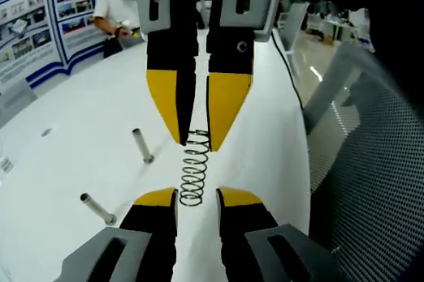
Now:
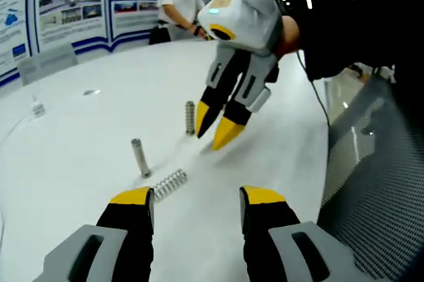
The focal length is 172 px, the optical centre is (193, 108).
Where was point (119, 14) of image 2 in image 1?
[69, 34]
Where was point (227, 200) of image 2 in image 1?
[200, 234]
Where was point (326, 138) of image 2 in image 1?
[302, 125]
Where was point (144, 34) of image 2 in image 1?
[97, 48]
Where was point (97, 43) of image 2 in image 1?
[53, 69]
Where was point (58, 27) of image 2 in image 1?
[12, 63]
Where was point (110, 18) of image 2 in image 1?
[60, 40]
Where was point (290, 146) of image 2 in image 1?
[262, 148]
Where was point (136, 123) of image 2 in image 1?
[93, 160]
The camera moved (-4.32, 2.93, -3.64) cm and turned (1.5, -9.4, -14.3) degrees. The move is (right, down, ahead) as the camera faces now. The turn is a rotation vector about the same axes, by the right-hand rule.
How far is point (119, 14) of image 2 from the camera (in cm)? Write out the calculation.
Match in image 1: (69, 34)
Lens distortion: too large to triangulate
Depth ≈ 196.4 cm
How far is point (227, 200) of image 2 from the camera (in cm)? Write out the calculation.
Match in image 1: (200, 234)
Lens distortion: too large to triangulate
Depth ≈ 17.9 cm
